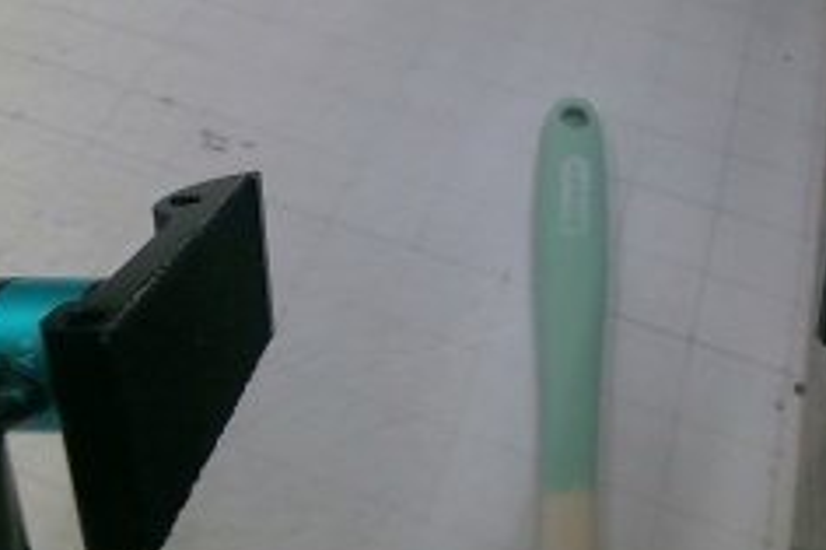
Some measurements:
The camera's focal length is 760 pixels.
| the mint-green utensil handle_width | 0.017 m |
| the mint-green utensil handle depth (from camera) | 0.210 m |
